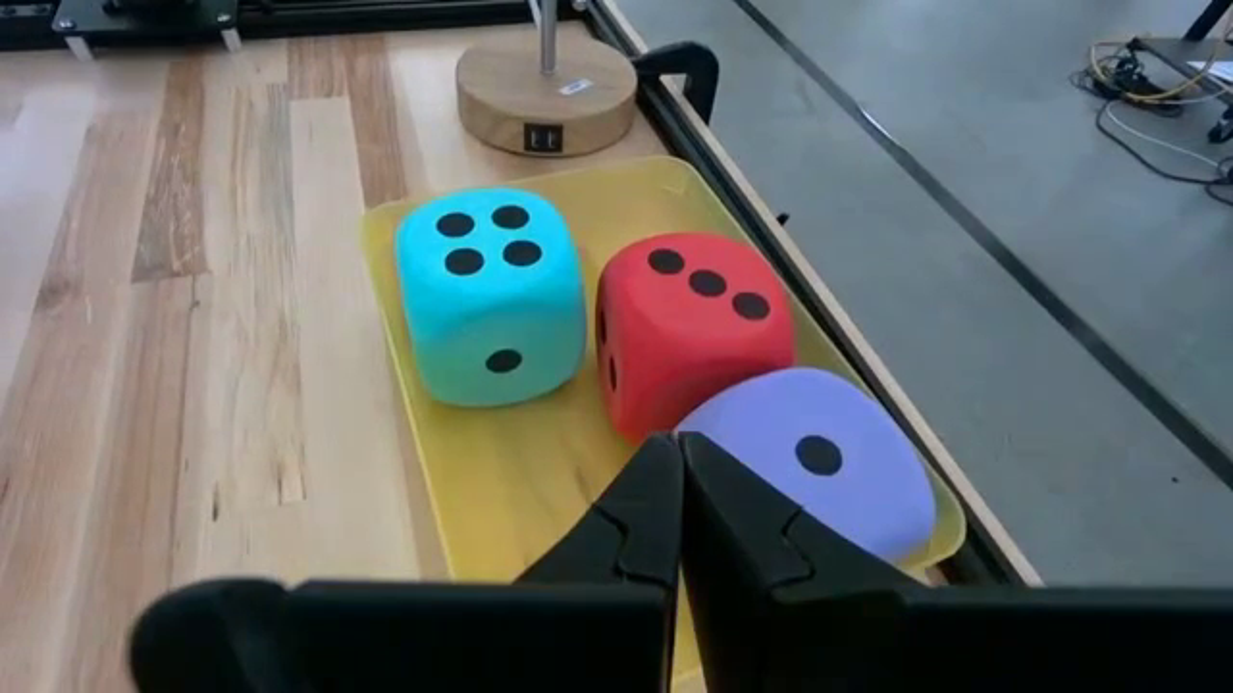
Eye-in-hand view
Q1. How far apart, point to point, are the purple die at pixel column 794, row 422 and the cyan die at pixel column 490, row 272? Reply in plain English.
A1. Roughly 0.141 meters.

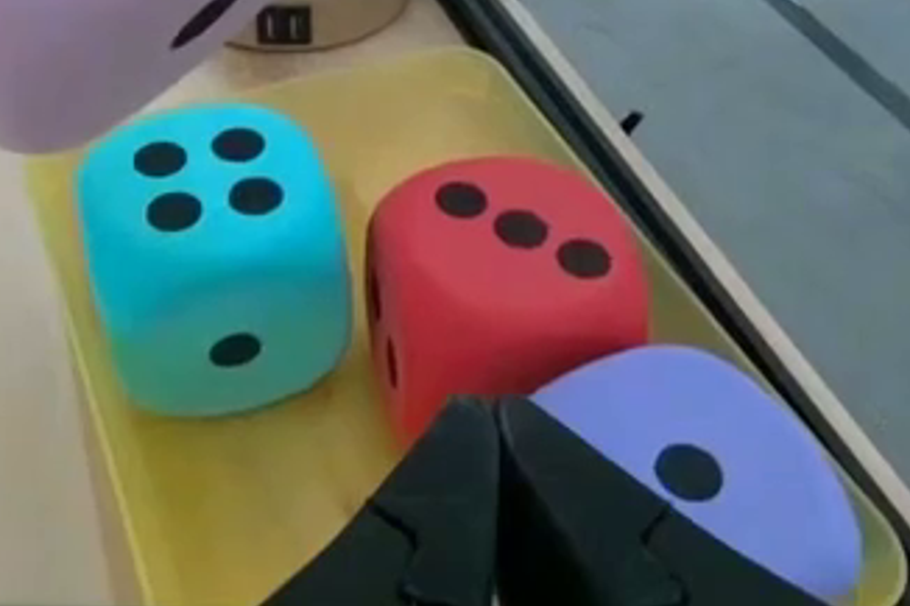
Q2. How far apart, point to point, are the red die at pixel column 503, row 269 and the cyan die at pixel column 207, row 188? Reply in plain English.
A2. Roughly 0.097 meters.

